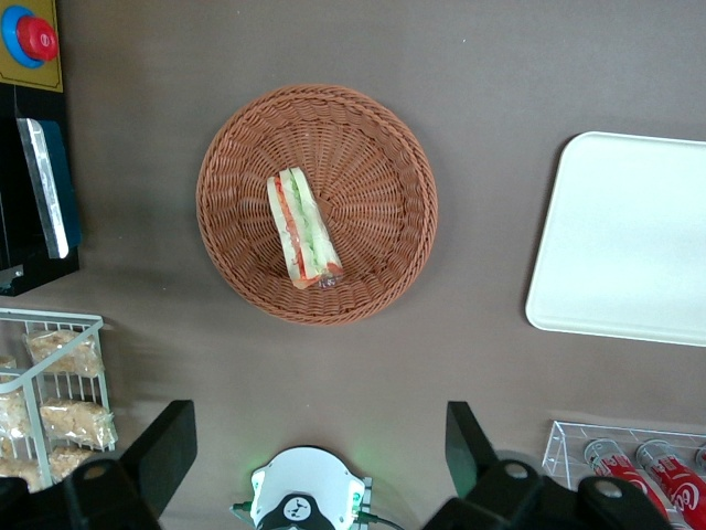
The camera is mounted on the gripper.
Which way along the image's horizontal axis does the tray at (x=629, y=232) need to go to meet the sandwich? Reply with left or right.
left

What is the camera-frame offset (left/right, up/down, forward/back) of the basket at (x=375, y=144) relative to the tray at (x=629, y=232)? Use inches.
left: 13.0, up: 4.2 and back: 1.0

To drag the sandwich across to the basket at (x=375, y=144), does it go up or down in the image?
up

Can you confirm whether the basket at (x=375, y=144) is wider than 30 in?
no

